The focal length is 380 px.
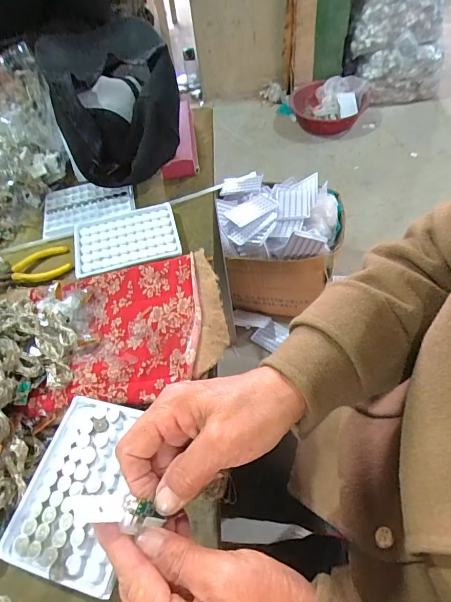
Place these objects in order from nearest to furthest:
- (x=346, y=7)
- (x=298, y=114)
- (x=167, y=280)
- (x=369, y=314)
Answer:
1. (x=369, y=314)
2. (x=167, y=280)
3. (x=346, y=7)
4. (x=298, y=114)

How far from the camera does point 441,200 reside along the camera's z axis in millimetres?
1472

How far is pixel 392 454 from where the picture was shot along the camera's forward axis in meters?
0.341

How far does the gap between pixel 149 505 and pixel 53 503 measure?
0.388 ft

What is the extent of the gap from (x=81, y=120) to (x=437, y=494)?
51.4 cm

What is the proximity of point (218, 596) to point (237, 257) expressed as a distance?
858 millimetres

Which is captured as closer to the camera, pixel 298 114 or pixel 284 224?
pixel 284 224

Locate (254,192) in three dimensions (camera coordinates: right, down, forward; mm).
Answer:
(84, -313, 1090)

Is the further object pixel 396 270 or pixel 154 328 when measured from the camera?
pixel 154 328

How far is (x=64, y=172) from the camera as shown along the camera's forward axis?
0.558 metres

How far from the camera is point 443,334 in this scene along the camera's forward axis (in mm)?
230

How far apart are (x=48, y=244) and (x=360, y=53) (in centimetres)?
171.6

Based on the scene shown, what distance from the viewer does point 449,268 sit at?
0.949 feet

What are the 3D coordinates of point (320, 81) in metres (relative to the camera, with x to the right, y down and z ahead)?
(0.449, -1.041, 1.796)

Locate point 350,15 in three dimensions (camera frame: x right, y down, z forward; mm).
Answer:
(511, -1163, 1542)

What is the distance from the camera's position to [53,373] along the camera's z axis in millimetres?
354

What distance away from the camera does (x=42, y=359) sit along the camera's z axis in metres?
0.372

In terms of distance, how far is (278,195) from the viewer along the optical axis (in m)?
1.053

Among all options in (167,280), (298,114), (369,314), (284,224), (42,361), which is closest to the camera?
(369,314)

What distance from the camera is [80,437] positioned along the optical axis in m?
0.325

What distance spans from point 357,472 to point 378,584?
0.268 ft

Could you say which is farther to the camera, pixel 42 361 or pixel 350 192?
pixel 350 192

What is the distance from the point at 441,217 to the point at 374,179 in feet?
4.650
